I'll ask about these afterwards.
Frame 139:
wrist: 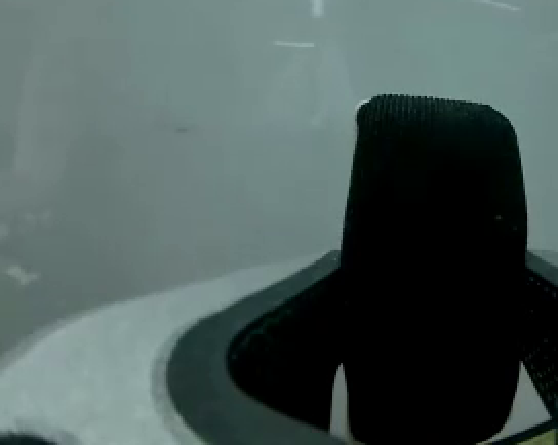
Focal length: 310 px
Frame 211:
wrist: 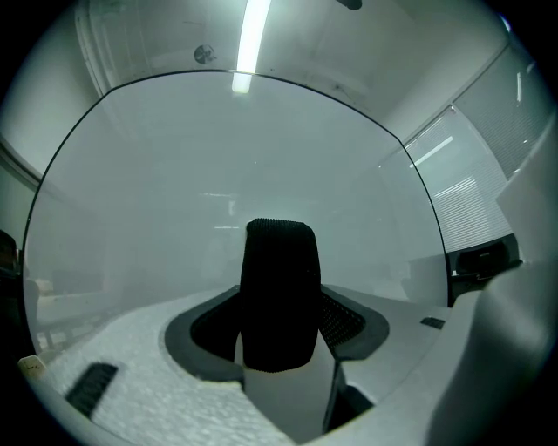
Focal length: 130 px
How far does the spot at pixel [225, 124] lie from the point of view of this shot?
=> around 150 millimeters
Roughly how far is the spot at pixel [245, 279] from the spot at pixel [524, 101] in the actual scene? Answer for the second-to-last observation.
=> around 248 millimeters
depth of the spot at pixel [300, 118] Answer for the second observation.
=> around 201 millimeters
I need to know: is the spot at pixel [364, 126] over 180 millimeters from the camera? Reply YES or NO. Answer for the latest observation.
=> YES
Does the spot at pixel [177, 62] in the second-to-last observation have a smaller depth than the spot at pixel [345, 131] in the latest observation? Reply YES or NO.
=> YES
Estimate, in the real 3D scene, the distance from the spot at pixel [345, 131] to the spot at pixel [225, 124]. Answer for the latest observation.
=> around 249 millimeters
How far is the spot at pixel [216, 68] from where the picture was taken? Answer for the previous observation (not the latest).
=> around 202 millimeters
